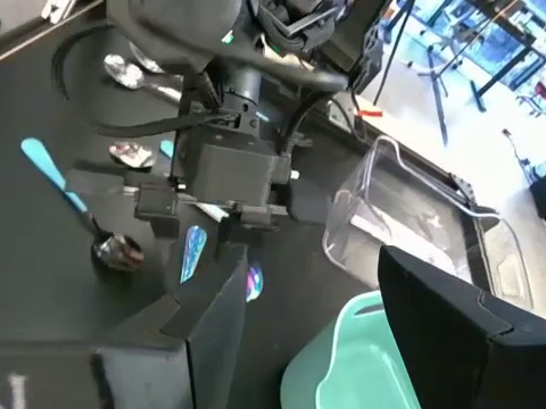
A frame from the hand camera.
Prompt: Taking error as where the robot ended minus where it should be, in image x increasing rightward: if it should be at the teal handle near (34, 151) but ended at the teal-handled spoon near (118, 253), is the error negative or positive?
Response: positive

Prompt: Trimming a strip off just one side edge, which side, left or right, would you crop to cut out the teal-handled spoon near (118, 253) but keep the teal handle near (34, 151)?
Response: right

